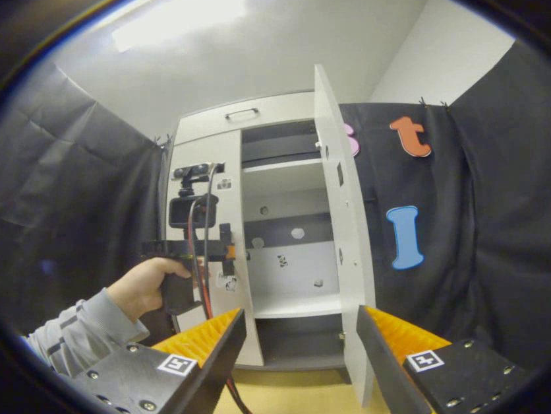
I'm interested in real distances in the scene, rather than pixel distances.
Based on this photo, what's the distance between the point at (408, 137) and the point at (122, 226)? 1.459 meters
Could you tell me how far apart the point at (399, 214) and the point at (465, 259) really are? 0.421 meters
Let me check the distance from the point at (234, 284) to the point at (364, 304). 0.327 meters
Please report the distance between the lens and the point at (399, 214). 0.759 meters
Can you see whether the point at (122, 226) or the point at (465, 259) is farther from the camera? the point at (122, 226)
Given the point at (234, 284) and the point at (408, 137), return the one closer to the camera. the point at (234, 284)
Camera-wise, the point at (145, 102) or the point at (364, 304), which is closer? the point at (364, 304)
